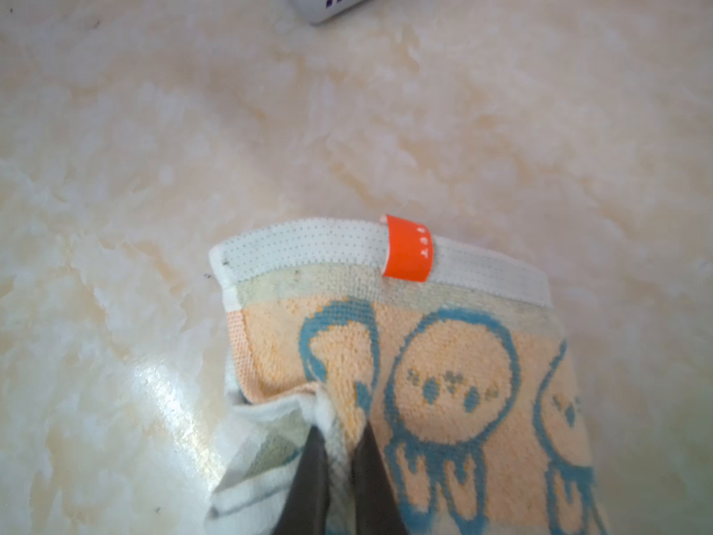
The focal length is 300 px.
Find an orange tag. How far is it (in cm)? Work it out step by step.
Location: (407, 247)
Edge pixels: (408, 280), (410, 221)
Size in the image = sqrt((410 - 408)^2 + (280 - 221)^2) = 59 px
Actual size: about 1.8 cm
Distance = focal length * actual size / size in the image = 300 * 1.8 / 59 = 9.2 cm
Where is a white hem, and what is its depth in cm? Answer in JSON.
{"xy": [306, 245], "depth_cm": 9.8}
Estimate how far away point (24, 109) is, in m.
0.25
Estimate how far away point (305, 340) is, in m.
0.09
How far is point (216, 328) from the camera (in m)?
0.20
